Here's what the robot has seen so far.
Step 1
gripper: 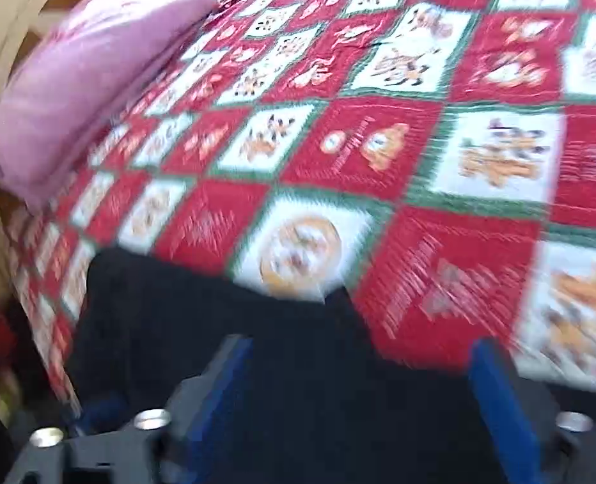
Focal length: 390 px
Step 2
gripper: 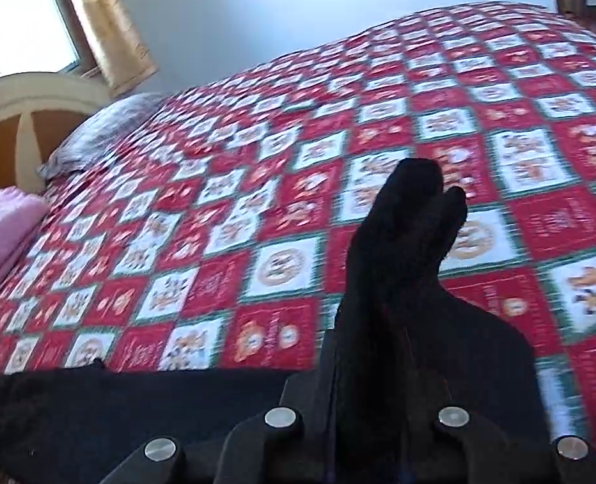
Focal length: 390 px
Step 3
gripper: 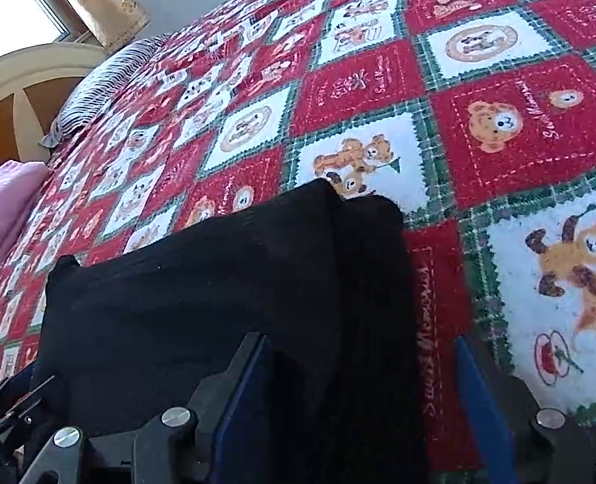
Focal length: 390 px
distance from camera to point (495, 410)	72 millimeters
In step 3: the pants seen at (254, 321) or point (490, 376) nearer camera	point (490, 376)
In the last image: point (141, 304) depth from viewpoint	181 millimeters
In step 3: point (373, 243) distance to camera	146 millimeters
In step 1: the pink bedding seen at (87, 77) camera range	597 millimeters
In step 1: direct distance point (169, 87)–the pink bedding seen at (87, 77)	188 millimeters
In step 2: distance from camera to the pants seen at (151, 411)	319 millimeters
